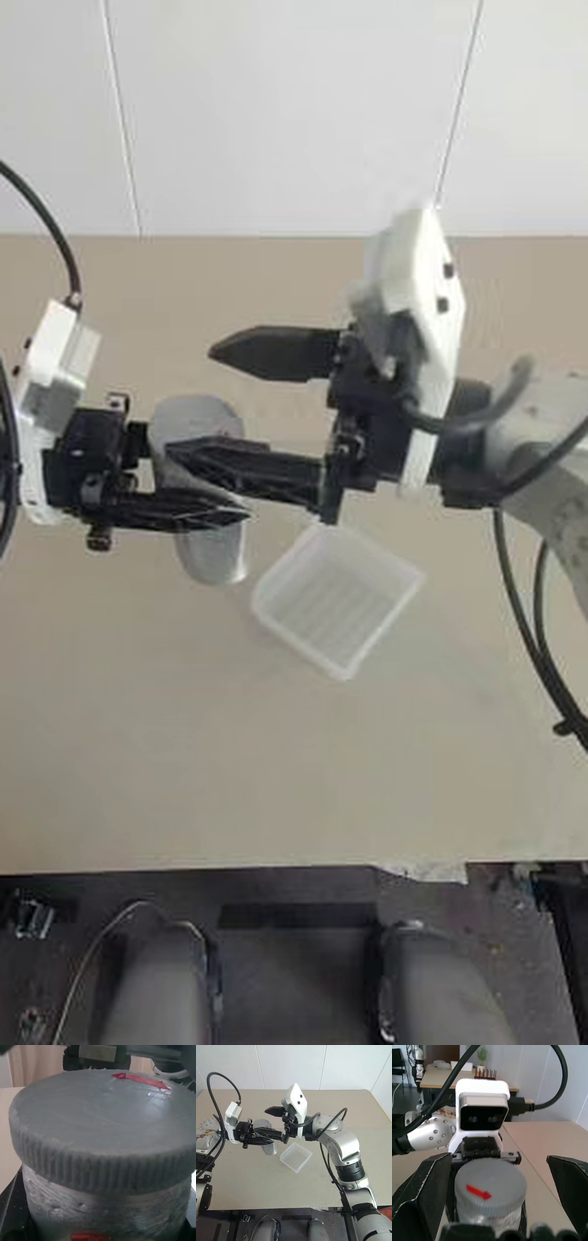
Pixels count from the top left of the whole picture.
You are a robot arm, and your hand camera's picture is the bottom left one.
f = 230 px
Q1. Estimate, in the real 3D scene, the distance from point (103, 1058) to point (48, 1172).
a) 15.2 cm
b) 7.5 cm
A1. b

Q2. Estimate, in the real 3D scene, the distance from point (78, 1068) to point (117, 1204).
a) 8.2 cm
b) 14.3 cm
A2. a

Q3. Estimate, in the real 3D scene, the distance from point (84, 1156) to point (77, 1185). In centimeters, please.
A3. 0.7 cm

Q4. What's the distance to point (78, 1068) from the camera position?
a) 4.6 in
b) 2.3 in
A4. a

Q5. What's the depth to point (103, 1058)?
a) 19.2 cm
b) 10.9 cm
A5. b

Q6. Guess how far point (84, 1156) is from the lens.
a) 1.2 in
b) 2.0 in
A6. b

